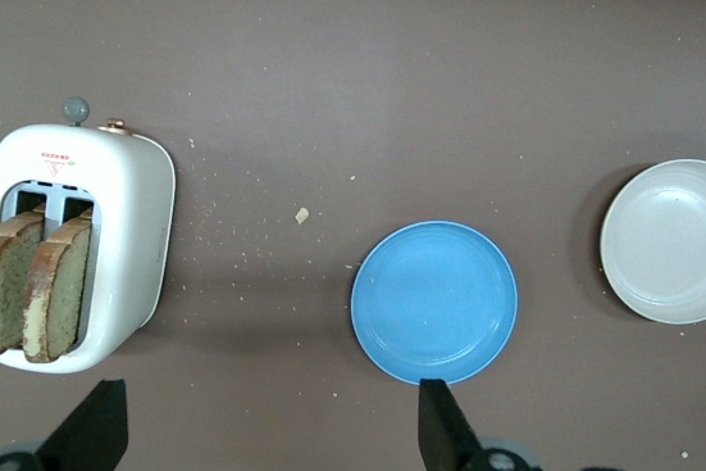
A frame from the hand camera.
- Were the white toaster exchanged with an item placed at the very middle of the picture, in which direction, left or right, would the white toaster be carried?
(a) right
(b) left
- (a)
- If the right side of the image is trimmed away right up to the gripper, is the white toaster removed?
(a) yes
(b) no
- (b)
